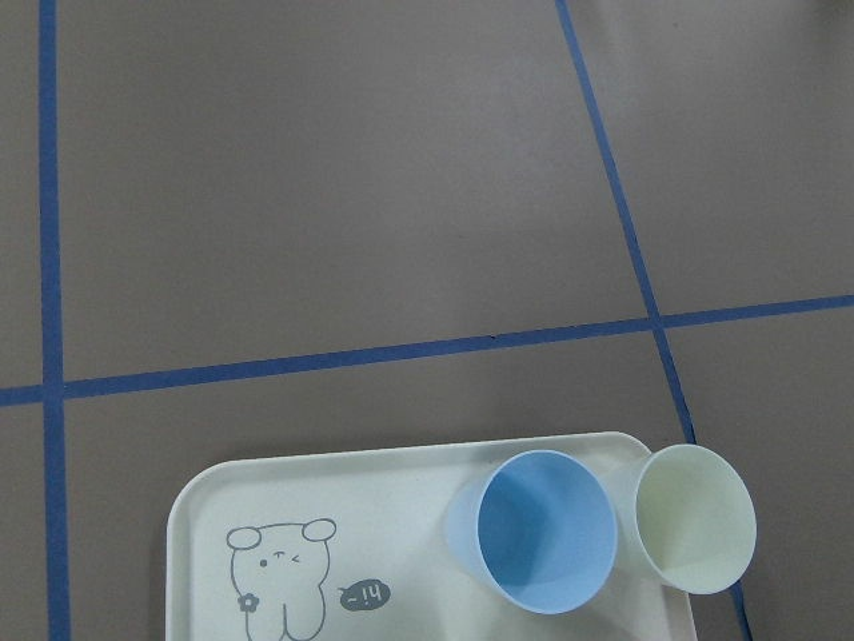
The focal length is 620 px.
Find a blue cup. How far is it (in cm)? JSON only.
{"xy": [529, 528], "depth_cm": 37.3}
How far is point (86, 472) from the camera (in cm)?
33.3
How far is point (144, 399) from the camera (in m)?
0.352
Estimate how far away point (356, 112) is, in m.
0.451
